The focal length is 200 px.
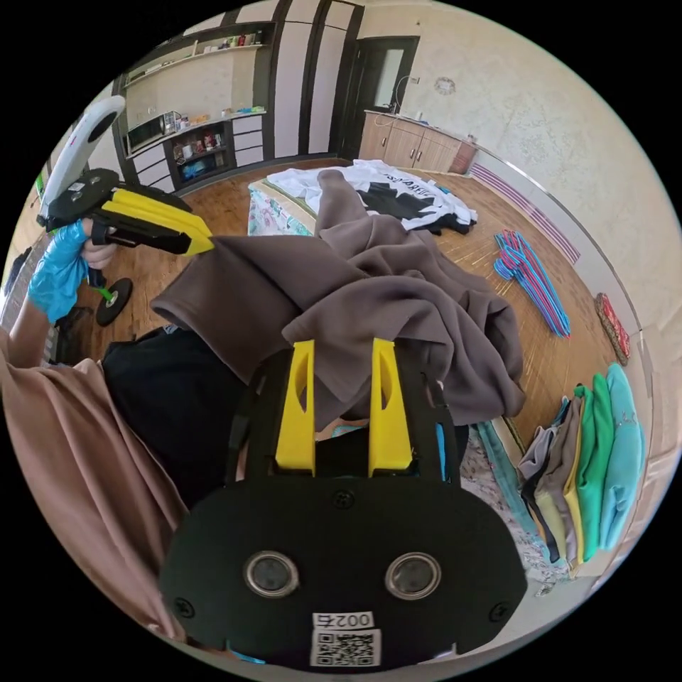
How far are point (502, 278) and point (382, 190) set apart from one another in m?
0.56

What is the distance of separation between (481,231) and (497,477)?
95.2 cm

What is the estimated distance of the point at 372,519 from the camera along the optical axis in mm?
40

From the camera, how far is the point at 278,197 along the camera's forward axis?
0.57 meters

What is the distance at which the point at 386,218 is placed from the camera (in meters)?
0.43

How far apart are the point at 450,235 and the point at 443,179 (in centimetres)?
107.4

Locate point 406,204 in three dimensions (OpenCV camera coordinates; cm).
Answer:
(23.6, -52.8, 62.7)

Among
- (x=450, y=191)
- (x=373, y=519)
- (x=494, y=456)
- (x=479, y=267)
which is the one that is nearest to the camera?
(x=373, y=519)

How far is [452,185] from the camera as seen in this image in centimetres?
105.7

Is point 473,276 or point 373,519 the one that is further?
point 473,276

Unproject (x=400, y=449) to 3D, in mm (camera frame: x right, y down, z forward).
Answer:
(20, 37, 62)

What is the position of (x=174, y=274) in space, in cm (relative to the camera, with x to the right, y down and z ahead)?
(-128.8, -52.4, 113.0)

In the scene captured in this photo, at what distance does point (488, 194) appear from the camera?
4.129ft

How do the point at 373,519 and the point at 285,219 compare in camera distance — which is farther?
the point at 285,219

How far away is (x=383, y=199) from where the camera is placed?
0.61 m

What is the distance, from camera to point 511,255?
486mm

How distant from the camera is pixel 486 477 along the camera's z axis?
35.8cm

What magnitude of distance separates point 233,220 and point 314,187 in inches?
56.72

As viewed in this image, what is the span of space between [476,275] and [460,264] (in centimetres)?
6.0

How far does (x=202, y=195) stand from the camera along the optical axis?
5.704ft

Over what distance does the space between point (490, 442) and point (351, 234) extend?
546 millimetres

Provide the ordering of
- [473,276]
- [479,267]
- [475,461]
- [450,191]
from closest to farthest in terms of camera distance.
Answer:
1. [475,461]
2. [473,276]
3. [479,267]
4. [450,191]
